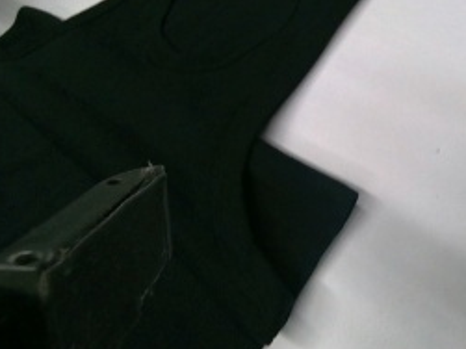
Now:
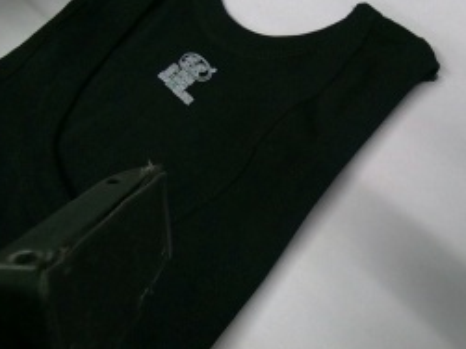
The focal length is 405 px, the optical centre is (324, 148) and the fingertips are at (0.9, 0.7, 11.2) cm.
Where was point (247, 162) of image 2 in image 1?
[293, 13]
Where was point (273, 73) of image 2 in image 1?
out of view
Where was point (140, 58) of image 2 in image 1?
out of view
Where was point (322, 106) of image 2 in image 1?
out of view
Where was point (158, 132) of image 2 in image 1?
[231, 11]
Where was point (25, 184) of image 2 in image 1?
[144, 52]
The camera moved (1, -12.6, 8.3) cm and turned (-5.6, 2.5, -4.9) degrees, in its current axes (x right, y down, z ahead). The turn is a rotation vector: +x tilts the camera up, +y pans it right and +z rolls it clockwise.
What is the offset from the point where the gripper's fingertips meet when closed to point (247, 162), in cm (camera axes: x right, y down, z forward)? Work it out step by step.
Same point in image 1: (293, 13)
Lens distortion: small
Without the rotation = (293, 13) rotated by (5.6, -2.5, 4.9) degrees = (288, -36)
Shift in y = -36 - 162 = -198 px
Pixels from centre = -36 - 148 = -184 px
Depth = (focal length * move down - pixels from centre * move ahead) / shift = (405 * (-12.6) - (-184) * 8.3) / (-198) = (-5103 - (-1527.2)) / (-198) = -3575.8 / (-198) = 18.1 cm
Right of the camera = (x - centre x) * depth / focal length = (247 - 324) * 18.1 / 405 = -3.4 cm
Down from the camera = (y - centre y) * depth / focal length = (162 - 148) * 18.1 / 405 = 0.6 cm
From the fingertips = (right, down, depth) - fingertips = (-3.4, 0.6, 18.1) - (0.9, 0.7, 11.2) = (-4.3, -0.1, 6.9) cm
Between the fingers? no
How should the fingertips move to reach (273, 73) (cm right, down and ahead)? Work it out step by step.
Same point in image 1: out of view, so can't triangulate
Depth by eye ≈ 19.4 cm
Right of the camera = (x - centre x) * depth / focal length = (273 - 324) * 19.4 / 405 = -2.4 cm
Down from the camera = (y - centre y) * depth / focal length = (73 - 148) * 19.4 / 405 = -3.6 cm
From the fingertips = (right, down, depth) - fingertips = (-2.4, -3.6, 19.4) - (0.9, 0.7, 11.2) = (-3.3, -4.3, 8.2) cm
Between the fingers? no
